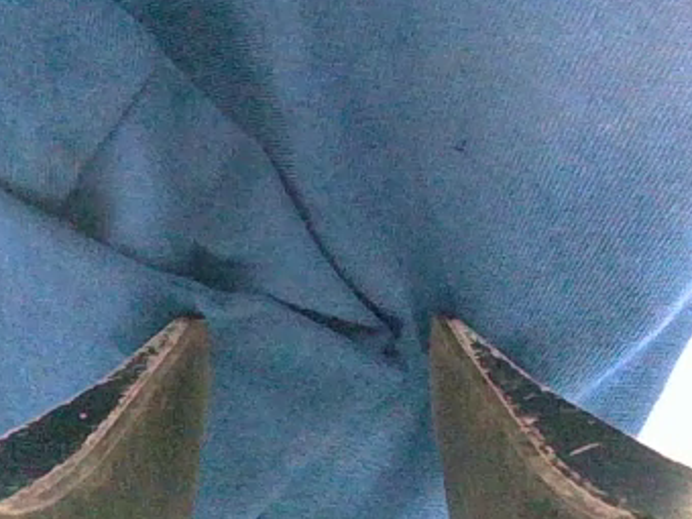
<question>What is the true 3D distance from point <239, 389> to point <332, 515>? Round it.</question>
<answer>3 cm</answer>
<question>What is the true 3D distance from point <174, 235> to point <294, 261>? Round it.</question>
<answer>2 cm</answer>
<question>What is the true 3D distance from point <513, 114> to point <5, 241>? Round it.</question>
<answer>9 cm</answer>
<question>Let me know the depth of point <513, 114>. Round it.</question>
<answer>13 cm</answer>
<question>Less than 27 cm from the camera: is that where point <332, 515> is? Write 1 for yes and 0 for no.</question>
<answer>1</answer>
